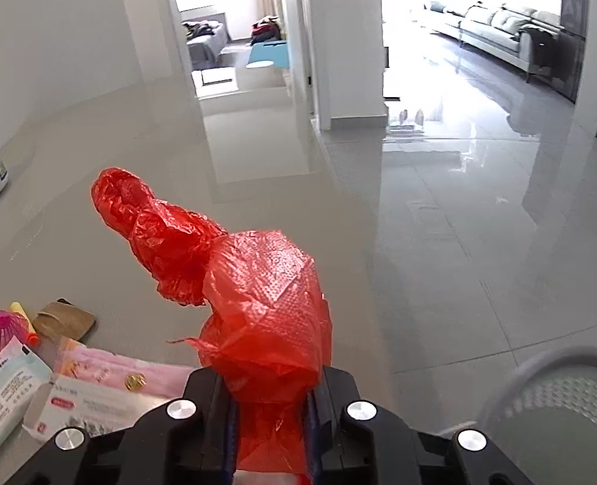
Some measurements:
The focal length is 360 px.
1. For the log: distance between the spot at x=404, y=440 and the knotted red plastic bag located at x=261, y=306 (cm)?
5.3 centimeters
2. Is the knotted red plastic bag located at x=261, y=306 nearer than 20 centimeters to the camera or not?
Yes
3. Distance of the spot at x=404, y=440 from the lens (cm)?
6.4 centimeters
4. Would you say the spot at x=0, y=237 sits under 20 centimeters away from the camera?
No
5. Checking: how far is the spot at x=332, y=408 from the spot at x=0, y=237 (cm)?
57.5 centimeters
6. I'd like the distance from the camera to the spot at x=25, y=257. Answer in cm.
37.1 centimeters
